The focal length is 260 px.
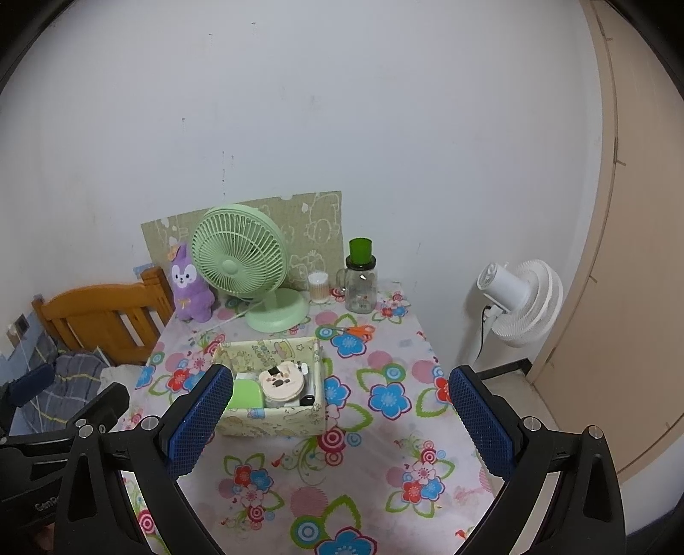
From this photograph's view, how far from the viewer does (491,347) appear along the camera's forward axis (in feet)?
3.747

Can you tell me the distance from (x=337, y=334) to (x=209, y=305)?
0.376m

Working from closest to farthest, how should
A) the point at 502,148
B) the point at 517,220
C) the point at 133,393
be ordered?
the point at 133,393 → the point at 502,148 → the point at 517,220

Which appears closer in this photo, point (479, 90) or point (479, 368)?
point (479, 90)

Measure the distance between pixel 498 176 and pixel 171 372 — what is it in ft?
3.519

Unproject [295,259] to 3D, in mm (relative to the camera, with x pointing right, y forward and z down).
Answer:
(-128, 749, -95)

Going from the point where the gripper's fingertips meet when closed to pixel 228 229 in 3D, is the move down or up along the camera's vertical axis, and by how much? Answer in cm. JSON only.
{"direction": "up", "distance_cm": 15.5}

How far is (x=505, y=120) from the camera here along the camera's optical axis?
1.803 feet

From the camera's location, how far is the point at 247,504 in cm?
29.7

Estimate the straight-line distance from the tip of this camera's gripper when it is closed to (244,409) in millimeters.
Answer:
301

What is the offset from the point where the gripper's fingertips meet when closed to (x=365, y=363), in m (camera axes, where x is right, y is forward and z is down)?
(0.053, 0.419, 0.117)

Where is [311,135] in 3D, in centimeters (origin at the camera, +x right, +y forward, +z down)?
(-7.0, 56.5, -38.6)

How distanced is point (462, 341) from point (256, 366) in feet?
2.890

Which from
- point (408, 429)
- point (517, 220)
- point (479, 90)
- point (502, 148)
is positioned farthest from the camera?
point (517, 220)

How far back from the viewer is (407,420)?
1.399ft

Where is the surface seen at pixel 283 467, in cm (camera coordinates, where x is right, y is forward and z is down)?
(-9.3, 35.8, 29.0)

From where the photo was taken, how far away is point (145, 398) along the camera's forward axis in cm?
45.5

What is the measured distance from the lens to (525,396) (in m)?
1.136

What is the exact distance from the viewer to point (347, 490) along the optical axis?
0.324 metres

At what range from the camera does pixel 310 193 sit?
64.9cm

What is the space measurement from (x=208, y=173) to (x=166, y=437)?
2.265ft

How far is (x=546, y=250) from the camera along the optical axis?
82.5 centimetres

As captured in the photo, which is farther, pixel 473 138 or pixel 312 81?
pixel 473 138

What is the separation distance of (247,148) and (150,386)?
635 millimetres

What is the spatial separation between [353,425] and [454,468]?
7.78 inches

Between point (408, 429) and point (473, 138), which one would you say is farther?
point (473, 138)

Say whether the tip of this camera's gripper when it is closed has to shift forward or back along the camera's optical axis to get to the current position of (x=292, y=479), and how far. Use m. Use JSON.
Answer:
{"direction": "forward", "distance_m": 0.213}
